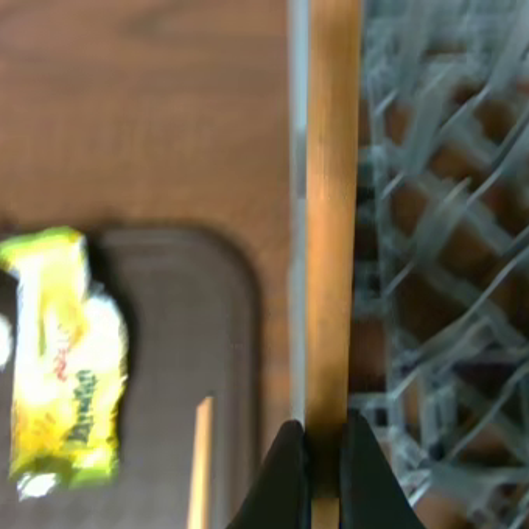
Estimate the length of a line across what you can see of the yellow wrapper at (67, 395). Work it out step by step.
Real size: about 12.7 cm
Edges: (52, 229), (76, 486)
Size in the image = sqrt((76 - 52)^2 + (486 - 229)^2) = 258 px
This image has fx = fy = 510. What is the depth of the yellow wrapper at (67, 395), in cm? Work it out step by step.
Depth = focal length * real size / size in the image = 510 * 12.7 / 258 = 25.1 cm
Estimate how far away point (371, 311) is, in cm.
25.8
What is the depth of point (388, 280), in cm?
26.1
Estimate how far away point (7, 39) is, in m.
0.331
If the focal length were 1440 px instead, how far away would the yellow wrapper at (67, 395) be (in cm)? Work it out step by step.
Depth = focal length * real size / size in the image = 1440 * 12.7 / 258 = 70.9 cm
